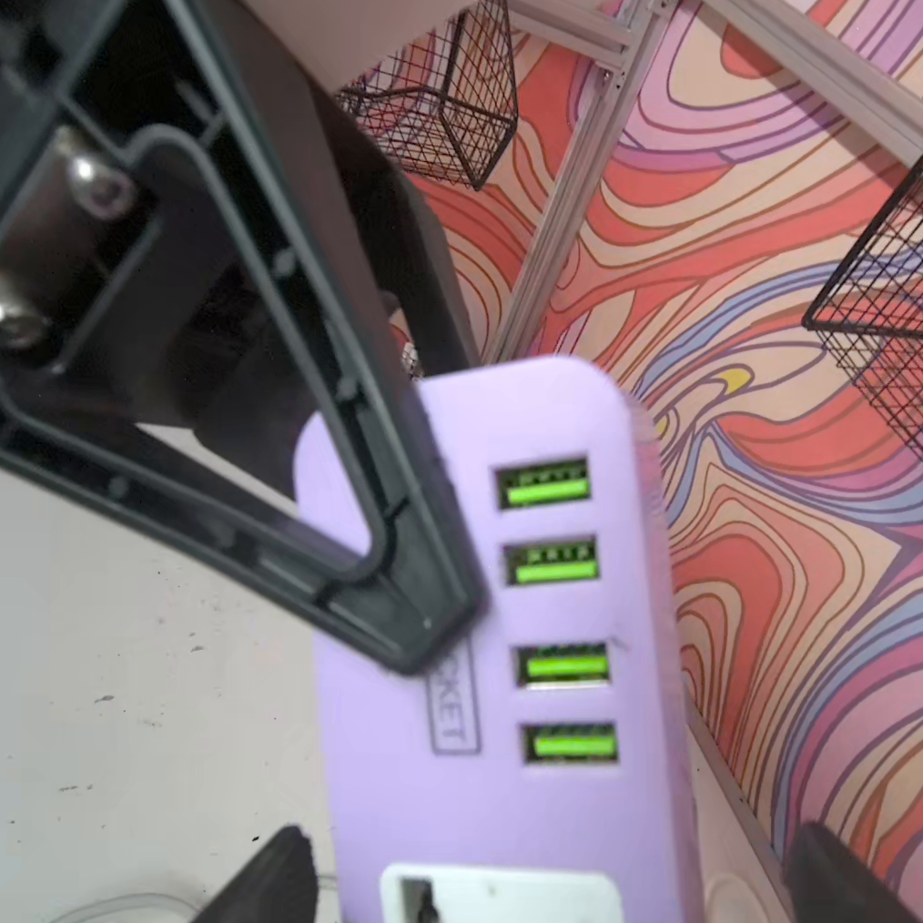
Prompt: To get the tool pointing straight at the green USB ports located at (556, 665), which way do I go and by how much?
Response: Right: 0.0 inches; up: 1.3 inches

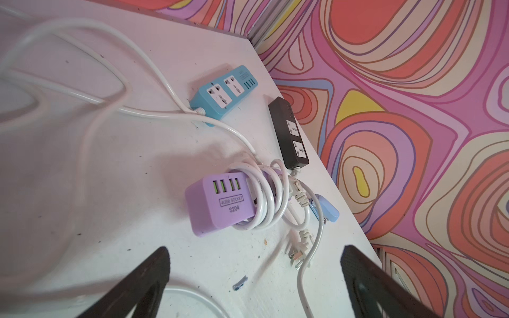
Prompt: To get the tool pointing straight at the blue power strip located at (224, 91), which way do I go and by how much?
Response: Left: 2.0 inches; up: 1.8 inches

